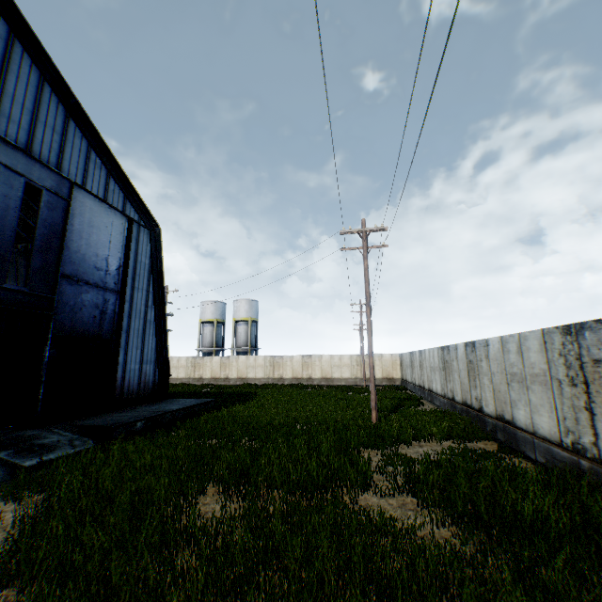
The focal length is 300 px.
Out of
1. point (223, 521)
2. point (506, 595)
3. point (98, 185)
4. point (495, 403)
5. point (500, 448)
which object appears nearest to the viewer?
point (506, 595)

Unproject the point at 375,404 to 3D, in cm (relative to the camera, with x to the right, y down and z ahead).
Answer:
(331, 461, 1334)

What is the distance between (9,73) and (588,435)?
21.5m

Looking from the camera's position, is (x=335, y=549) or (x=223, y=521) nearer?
(x=335, y=549)

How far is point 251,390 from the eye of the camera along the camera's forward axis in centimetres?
2841

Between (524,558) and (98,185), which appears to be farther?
(98,185)

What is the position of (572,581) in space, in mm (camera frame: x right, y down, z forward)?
(3346, 3462, 3711)

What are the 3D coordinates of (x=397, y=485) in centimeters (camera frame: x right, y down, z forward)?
(219, 421, 685)

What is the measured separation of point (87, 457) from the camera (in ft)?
29.4

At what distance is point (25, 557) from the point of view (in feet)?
14.0

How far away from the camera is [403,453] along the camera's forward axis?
377 inches

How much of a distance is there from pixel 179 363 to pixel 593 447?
1647 inches

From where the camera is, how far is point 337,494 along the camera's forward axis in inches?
255

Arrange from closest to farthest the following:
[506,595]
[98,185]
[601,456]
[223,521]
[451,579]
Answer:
[506,595] < [451,579] < [223,521] < [601,456] < [98,185]

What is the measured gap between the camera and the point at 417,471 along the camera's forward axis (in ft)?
25.2

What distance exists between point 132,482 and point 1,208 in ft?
36.6

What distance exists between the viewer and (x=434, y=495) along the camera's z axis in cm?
614

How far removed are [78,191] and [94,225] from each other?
63.9 inches

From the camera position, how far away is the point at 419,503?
644cm

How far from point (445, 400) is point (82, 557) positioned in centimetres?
1740

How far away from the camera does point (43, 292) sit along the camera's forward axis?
40.2 ft

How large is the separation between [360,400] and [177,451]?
13.4 metres

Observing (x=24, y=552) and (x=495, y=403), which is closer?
(x=24, y=552)
